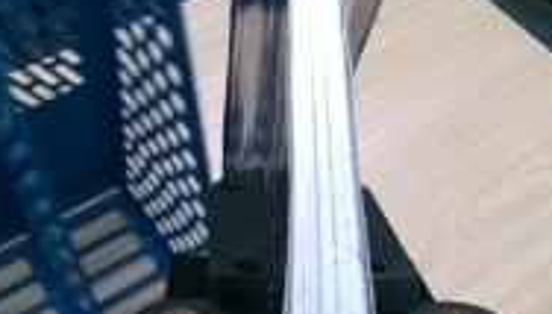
* **depth of pixel column 30, row 57:** 36.5 cm
* **distance from camera to pixel column 157, row 124:** 38.4 cm
* **nearest to cam (pixel column 500, row 233|pixel column 10, row 294):** pixel column 10, row 294
* **farther one between pixel column 4, row 142 and pixel column 66, row 159:** pixel column 66, row 159
* **measured depth of pixel column 142, row 136:** 41.8 cm
* **measured distance pixel column 10, row 294 to pixel column 30, row 57:** 19.3 cm
* **distance pixel column 157, row 124 to pixel column 500, row 233:** 32.4 cm
* **pixel column 142, row 136 distance from pixel column 4, row 142:** 9.8 cm
